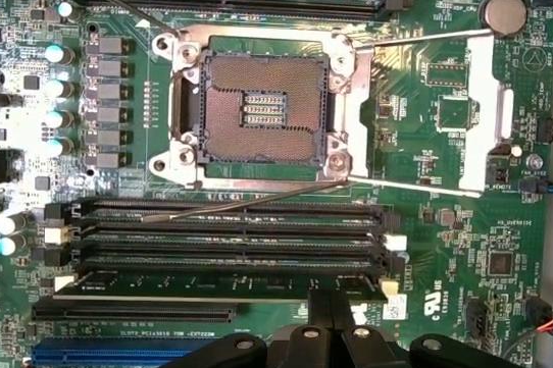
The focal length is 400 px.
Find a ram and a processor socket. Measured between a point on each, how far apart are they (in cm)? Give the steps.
Ram: at (217, 283), depth ≈ 17.6 cm
Processor socket: at (260, 108), depth ≈ 18.9 cm
Difference in the image plane ≈ 8.0 cm
Depth difference = 18.9 − 17.6 = 1.3 cm
Distance = √(difference in the image plane² + depth difference²) = √(8.0² + 1.3²) = 8.1 cm
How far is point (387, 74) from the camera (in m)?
0.194
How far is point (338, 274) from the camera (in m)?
0.191
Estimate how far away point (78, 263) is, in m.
0.182
